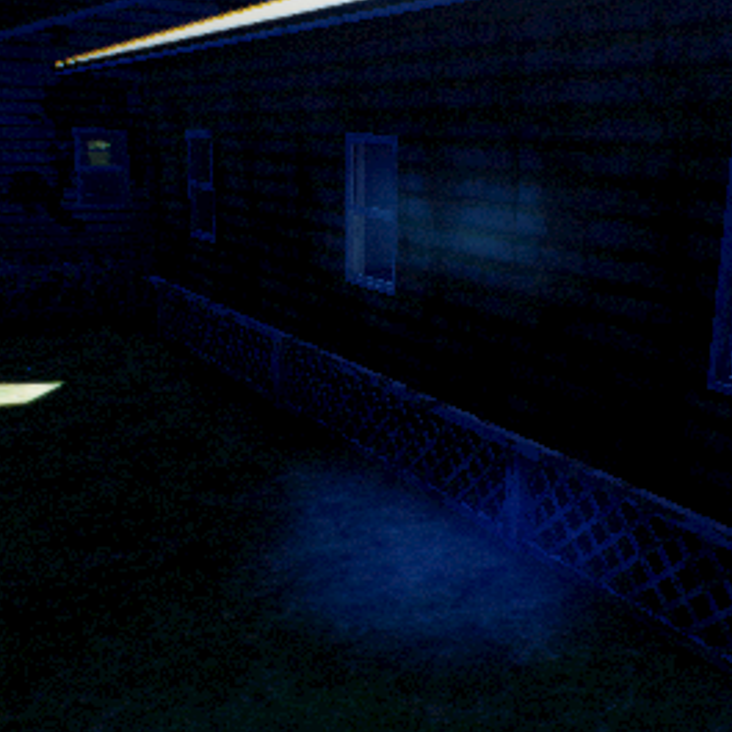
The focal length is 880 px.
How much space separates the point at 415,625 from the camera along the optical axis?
6616 mm

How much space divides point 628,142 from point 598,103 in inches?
16.6

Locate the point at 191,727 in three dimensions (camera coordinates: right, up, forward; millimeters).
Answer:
(-1028, -2218, 5548)

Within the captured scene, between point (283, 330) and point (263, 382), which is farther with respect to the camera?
point (263, 382)

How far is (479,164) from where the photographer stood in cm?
757

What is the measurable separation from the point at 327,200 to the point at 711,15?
5.39 meters

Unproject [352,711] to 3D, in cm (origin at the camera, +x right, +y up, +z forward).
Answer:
(-5, -220, 565)

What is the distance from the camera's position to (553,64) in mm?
6621

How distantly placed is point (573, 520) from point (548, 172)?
345 cm

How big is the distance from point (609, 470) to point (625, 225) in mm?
1866

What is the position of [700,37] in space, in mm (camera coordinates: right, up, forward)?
(2145, 2088, 5426)

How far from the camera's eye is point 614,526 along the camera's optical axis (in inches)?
325

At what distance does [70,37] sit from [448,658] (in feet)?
50.9

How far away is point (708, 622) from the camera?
19.7 feet

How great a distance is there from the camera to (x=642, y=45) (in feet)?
19.2

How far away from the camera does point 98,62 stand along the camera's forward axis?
12.8 m

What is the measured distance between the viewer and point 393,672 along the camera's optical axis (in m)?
6.04

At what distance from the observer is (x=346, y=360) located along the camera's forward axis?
10083mm

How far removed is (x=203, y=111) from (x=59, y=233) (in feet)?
21.6
